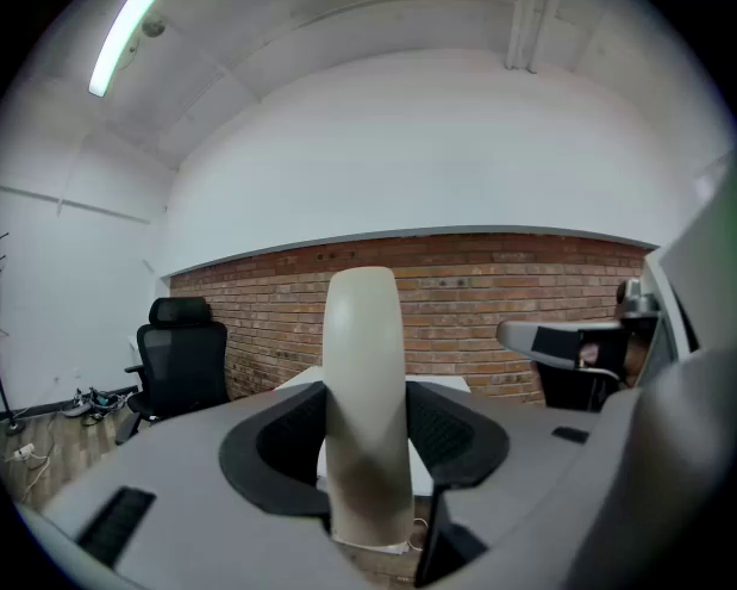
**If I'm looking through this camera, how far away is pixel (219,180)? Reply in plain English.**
It's about 111.9 centimeters away.

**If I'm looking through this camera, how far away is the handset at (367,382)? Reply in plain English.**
It's about 9.0 centimeters away.

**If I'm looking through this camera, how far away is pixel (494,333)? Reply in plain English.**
It's about 75.1 centimeters away.

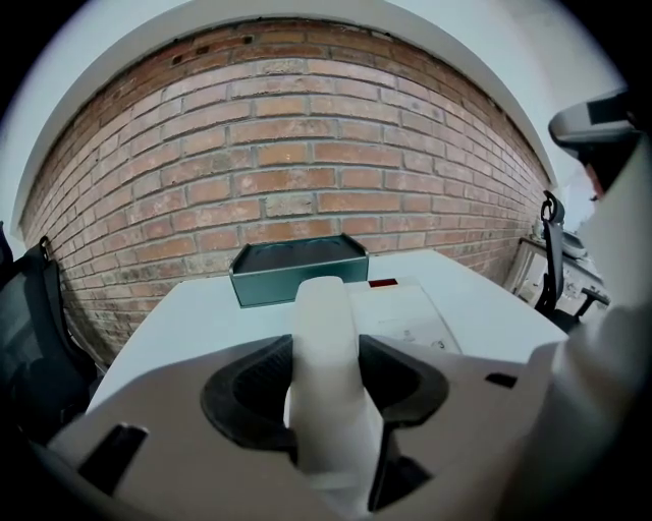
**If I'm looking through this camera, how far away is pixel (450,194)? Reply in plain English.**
It's about 42.2 centimeters away.

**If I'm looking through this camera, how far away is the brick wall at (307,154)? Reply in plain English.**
It's about 30.4 centimeters away.

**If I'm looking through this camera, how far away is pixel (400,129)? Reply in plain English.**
It's about 31.3 centimeters away.

